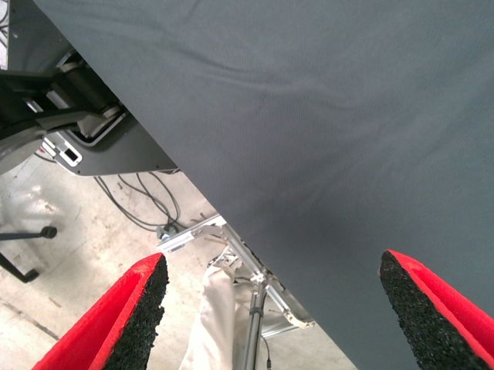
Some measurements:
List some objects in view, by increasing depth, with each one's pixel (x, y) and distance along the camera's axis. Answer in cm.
1. white cloth: [217, 340], 110.1 cm
2. metal tripod stand: [49, 232], 152.7 cm

